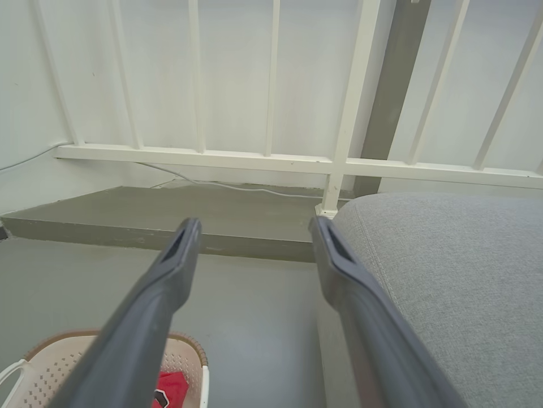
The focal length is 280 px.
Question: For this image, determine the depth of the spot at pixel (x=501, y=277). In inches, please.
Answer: It's 11.9 in away.

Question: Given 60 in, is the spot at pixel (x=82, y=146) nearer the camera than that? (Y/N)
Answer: Y

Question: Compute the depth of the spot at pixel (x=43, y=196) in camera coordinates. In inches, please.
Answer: Somewhere near 32.1 in.

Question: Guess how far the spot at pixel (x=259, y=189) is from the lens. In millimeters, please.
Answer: I'd estimate 1010 mm.

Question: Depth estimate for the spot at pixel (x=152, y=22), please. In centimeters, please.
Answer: Estimated at 81.0 cm.

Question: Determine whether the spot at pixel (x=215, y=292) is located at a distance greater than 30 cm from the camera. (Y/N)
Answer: Y

